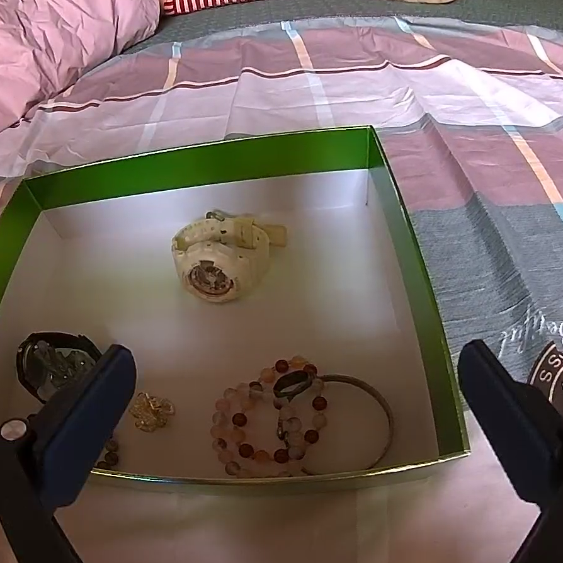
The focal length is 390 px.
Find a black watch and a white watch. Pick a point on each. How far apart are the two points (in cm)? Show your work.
Black watch: pixel (54, 364), depth ≈ 21.2 cm
White watch: pixel (218, 260), depth ≈ 22.8 cm
Gap in the image plane ≈ 13.5 cm
Depth gap = 22.8 − 21.2 = 1.6 cm
Total distance = √(gap in the image plane² + depth gap²) = √(13.5² + 1.6²) = 13.6 cm
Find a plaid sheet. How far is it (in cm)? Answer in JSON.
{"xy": [557, 216], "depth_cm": 27.7}
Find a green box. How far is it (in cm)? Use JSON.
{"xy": [394, 197], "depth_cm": 20.8}
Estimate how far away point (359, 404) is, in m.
0.199
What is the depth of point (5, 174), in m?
0.395
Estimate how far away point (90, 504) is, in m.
0.161
